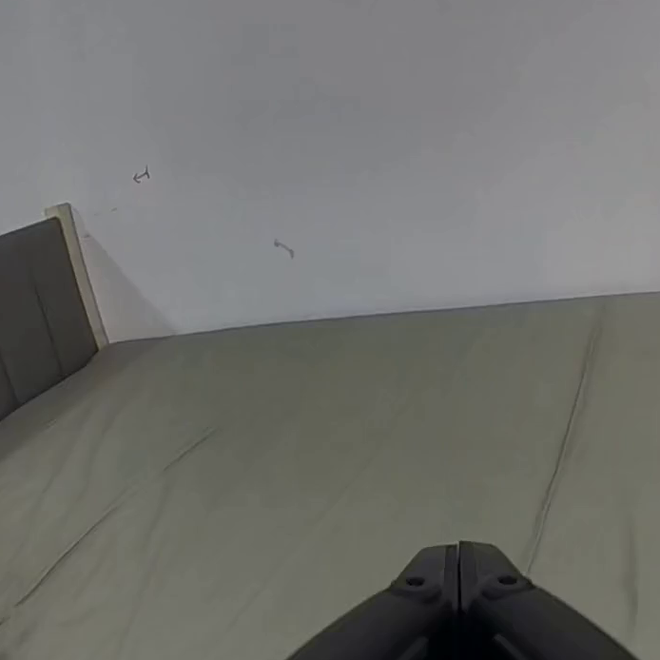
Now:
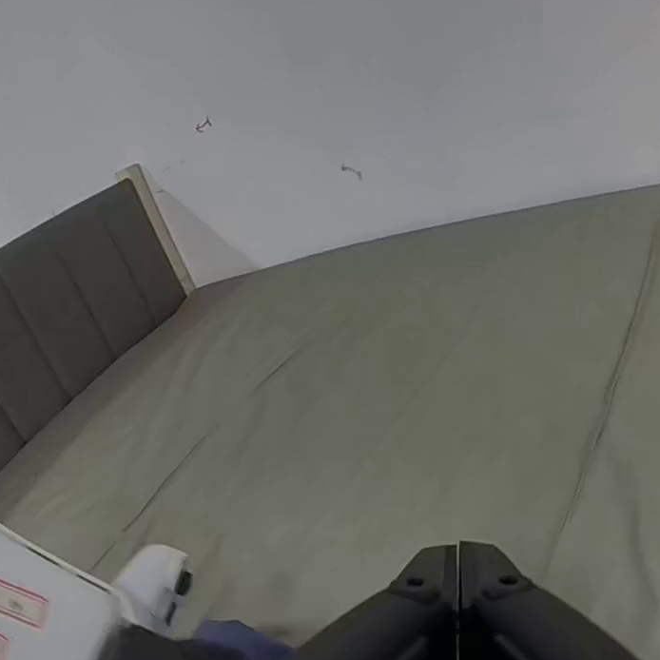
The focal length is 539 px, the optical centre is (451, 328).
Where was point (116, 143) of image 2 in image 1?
[50, 179]
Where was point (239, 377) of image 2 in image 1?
[147, 451]
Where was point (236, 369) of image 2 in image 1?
[145, 442]
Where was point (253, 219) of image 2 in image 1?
[177, 280]
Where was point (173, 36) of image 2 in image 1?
[128, 77]
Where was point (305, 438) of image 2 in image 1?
[217, 533]
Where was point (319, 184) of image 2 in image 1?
[249, 255]
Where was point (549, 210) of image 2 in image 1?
[480, 313]
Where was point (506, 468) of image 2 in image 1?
hidden
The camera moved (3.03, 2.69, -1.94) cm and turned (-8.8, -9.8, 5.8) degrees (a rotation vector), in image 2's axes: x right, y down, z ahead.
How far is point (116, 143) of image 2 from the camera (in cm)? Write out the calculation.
Match in image 1: (50, 179)
Lens distortion: too large to triangulate
Estimated depth ≈ 123.3 cm
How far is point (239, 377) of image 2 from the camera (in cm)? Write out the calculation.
Match in image 1: (147, 451)
Lens distortion: too large to triangulate
Estimated depth ≈ 79.2 cm
